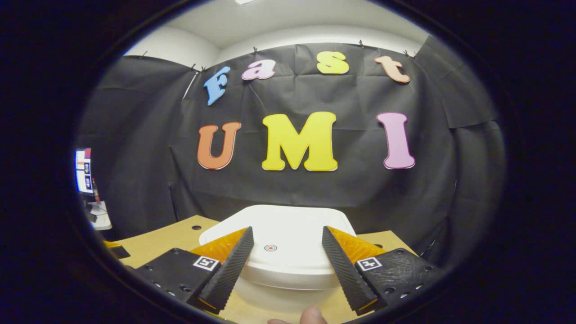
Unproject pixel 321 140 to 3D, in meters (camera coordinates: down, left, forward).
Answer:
(-0.136, -0.142, 0.624)

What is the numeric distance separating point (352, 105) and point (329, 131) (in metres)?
0.204

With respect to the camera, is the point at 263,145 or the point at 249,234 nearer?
the point at 249,234

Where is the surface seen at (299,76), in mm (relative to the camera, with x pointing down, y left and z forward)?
(-582, -52, 660)

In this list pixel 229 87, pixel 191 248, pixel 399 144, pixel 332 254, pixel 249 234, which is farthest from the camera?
pixel 229 87

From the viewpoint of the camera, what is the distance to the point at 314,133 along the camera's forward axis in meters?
0.633

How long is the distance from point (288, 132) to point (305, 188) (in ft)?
1.022

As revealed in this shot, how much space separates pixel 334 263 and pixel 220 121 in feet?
2.955

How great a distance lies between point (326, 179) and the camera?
24.17 inches

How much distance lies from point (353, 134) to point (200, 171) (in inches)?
35.01

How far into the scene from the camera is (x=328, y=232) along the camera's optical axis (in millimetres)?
137

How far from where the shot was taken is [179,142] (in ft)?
2.581

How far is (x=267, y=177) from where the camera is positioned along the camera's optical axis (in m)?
0.689

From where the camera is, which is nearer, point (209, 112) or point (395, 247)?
point (395, 247)

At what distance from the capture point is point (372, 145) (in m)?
0.548

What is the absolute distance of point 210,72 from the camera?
31.47 inches

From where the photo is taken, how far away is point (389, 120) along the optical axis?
0.514m
